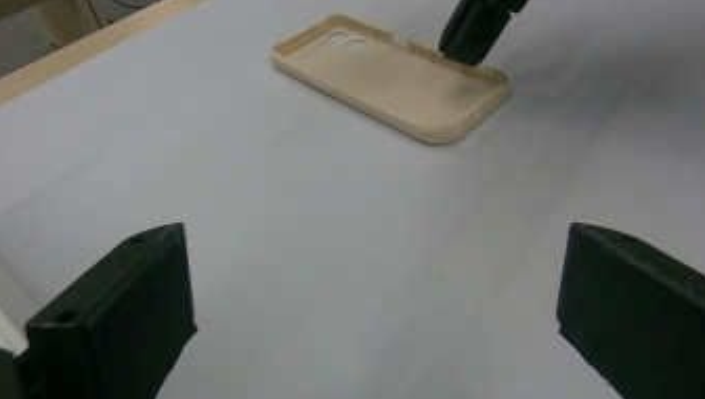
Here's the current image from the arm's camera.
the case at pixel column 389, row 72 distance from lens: 34.2 centimetres.
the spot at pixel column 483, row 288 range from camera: 21.0 centimetres.
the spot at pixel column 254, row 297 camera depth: 21.3 centimetres.
